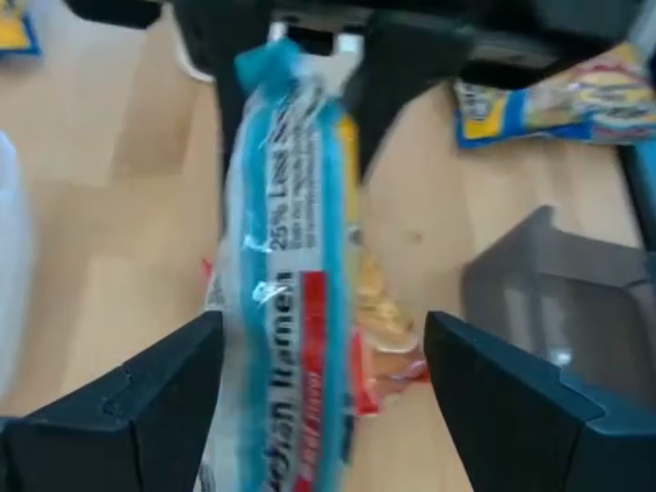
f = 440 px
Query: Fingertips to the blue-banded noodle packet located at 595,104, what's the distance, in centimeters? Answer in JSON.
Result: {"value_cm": 44.8}
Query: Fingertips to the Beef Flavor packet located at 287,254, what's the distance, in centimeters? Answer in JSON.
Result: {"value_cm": 2.3}
